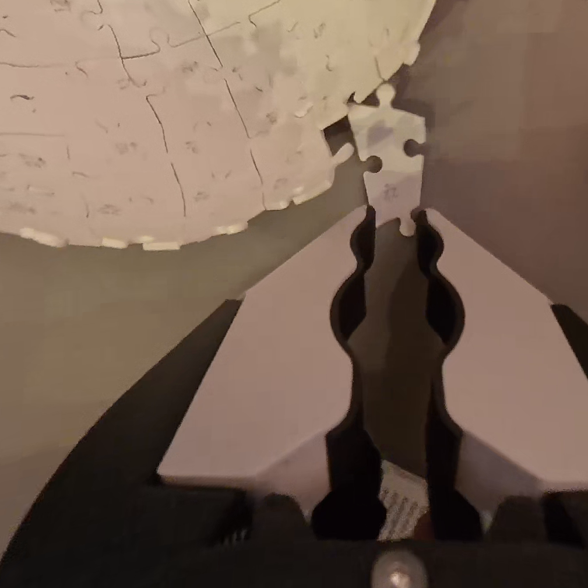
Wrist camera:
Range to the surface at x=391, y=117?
144 mm.
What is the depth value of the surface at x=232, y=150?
144 mm.
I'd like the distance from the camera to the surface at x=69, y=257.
180 mm.
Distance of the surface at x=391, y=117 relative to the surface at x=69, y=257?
119 mm.
